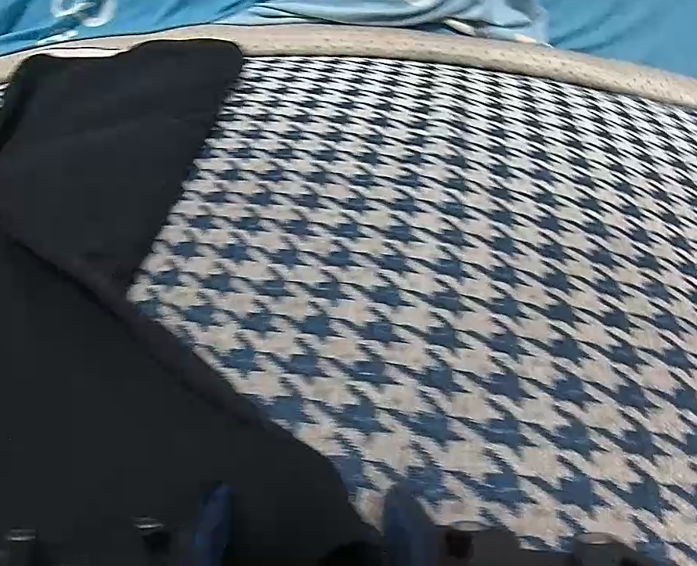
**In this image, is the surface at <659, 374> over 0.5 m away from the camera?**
no

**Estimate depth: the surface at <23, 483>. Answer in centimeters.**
approximately 15.1 cm

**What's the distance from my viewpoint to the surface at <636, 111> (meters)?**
approximately 0.409 m

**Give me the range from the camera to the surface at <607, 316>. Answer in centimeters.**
approximately 23.7 cm

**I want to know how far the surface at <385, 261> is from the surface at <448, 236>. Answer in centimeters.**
approximately 3.6 cm

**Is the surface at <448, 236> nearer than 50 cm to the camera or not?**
yes

